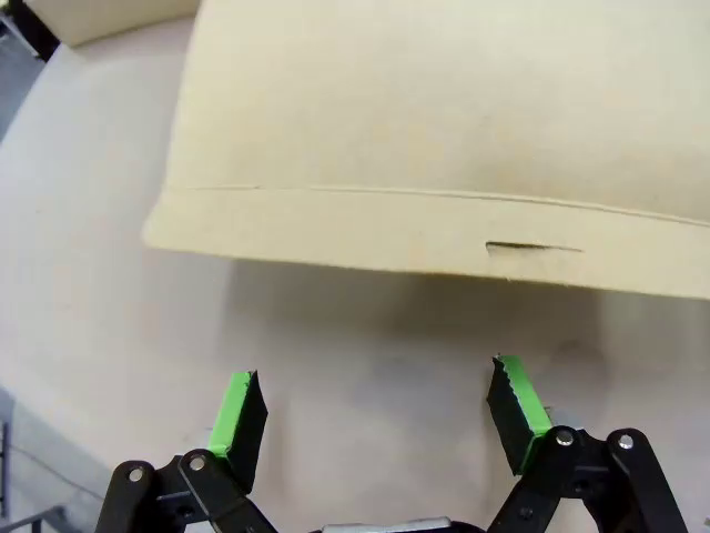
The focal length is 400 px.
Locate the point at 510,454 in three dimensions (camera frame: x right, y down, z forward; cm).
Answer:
(4.8, 5.6, 10.8)

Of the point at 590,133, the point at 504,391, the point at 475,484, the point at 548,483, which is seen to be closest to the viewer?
the point at 548,483

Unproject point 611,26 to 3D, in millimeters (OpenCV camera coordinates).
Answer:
(92, -88, 103)

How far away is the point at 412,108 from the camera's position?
0.380ft

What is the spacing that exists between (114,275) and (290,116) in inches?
6.24

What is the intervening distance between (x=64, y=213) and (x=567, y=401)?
326 mm

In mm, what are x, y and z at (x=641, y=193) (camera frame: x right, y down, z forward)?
(83, -23, 94)

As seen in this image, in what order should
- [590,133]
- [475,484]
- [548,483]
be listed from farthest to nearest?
[475,484]
[590,133]
[548,483]

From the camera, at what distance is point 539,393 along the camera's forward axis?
0.158 m

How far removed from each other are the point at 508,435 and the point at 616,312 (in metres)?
0.097

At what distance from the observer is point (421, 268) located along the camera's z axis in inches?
3.99

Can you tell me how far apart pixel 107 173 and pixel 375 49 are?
0.210 metres

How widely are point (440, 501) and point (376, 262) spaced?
116mm

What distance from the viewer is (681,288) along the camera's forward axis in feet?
0.262

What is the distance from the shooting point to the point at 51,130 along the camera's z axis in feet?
0.868

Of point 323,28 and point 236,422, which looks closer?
point 236,422

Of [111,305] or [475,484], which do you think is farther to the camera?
[111,305]

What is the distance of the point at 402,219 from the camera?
0.110 m

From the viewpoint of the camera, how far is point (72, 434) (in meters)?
0.187

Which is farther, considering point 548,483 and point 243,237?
point 243,237

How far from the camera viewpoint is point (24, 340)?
21.0 centimetres

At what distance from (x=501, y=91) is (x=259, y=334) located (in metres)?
0.146

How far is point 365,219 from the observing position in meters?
0.112
